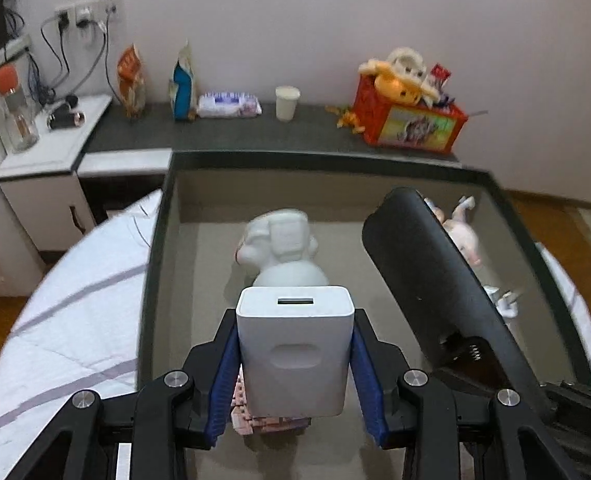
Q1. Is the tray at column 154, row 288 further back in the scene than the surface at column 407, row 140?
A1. no

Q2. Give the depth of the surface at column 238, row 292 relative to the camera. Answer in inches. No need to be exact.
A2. 8

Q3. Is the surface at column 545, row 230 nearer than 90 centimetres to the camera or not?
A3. no

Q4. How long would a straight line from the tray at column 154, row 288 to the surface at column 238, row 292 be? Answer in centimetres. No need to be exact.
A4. 7

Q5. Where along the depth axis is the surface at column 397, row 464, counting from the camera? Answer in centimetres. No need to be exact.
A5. 15

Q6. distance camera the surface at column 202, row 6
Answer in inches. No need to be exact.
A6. 29

